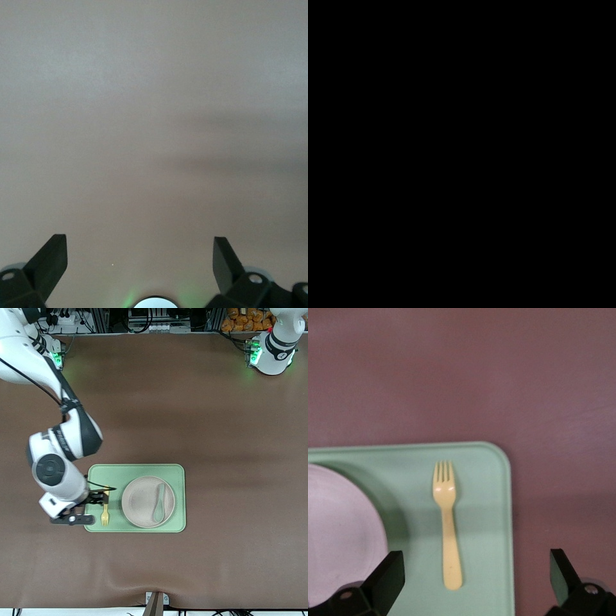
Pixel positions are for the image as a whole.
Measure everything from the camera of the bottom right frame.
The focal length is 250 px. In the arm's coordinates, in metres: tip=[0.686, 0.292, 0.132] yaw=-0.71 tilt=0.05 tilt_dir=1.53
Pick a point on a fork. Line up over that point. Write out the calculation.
Fork: at (448, 520)
Where the gripper would land: (486, 504)
Offset right in the picture ≈ -0.045 m
Offset up in the picture ≈ -0.018 m
Picture right, in the arm's axes = (cos(yaw), sin(yaw)) = (cos(-0.71), sin(-0.71)) = (0.758, -0.652)
Picture up, in the arm's axes = (-sin(yaw), cos(yaw)) = (0.652, 0.758)
Move = offset right × picture right + offset up × picture up = -0.045 × (0.758, -0.652) + (-0.018) × (0.652, 0.758) = (-0.046, 0.016) m
Target = tip + move = (0.686, 0.292) + (-0.046, 0.016) = (0.640, 0.308) m
Length of the move = √((-0.046)² + 0.016²) = 0.049 m
Lined up before the move (within 0.02 m)? 0.049 ≥ 0.02, so no
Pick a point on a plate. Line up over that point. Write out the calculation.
Plate: at (325, 527)
Where the gripper would land: (486, 504)
Offset right in the picture ≈ -0.193 m
Offset up in the picture ≈ -0.024 m
Picture right, in the arm's axes = (cos(yaw), sin(yaw)) = (cos(-0.71), sin(-0.71)) = (0.758, -0.652)
Picture up, in the arm's axes = (-sin(yaw), cos(yaw)) = (0.652, 0.758)
Move = offset right × picture right + offset up × picture up = -0.193 × (0.758, -0.652) + (-0.024) × (0.652, 0.758) = (-0.162, 0.108) m
Target = tip + move = (0.686, 0.292) + (-0.162, 0.108) = (0.524, 0.400) m
Length of the move = √((-0.162)² + 0.108²) = 0.195 m
Lined up before the move (within 0.02 m)? 0.195 ≥ 0.02, so no
